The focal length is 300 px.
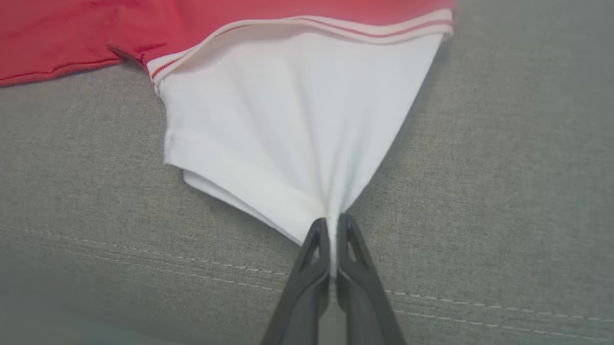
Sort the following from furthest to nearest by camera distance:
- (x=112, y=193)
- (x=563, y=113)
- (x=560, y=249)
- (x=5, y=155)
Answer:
(x=5, y=155) → (x=112, y=193) → (x=563, y=113) → (x=560, y=249)

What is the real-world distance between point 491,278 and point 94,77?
260 mm

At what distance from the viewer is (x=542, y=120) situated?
129 millimetres

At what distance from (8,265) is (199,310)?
13.1cm

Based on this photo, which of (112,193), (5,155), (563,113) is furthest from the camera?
(5,155)

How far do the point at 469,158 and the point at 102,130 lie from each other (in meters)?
0.204

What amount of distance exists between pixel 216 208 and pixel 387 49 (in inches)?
4.60

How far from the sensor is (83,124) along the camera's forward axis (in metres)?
0.196

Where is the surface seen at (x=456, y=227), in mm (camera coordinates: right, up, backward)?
(60, -22, -113)

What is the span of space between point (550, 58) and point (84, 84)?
11.12 inches

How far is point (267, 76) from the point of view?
6.23 inches

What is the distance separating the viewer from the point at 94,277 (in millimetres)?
149

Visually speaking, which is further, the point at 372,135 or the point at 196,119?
the point at 196,119

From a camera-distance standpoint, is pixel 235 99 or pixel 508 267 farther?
pixel 235 99

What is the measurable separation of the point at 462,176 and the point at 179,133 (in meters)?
0.134

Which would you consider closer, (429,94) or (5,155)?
(429,94)

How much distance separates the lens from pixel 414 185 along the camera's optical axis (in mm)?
125

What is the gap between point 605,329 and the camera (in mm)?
87

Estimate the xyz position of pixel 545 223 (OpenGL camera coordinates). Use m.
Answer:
(0.094, -0.020, -0.108)

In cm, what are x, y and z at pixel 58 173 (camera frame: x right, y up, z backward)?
(-14.8, -0.1, -18.5)

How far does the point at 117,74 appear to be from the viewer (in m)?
0.207

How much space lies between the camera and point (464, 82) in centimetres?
14.7

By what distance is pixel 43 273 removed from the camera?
0.162 m
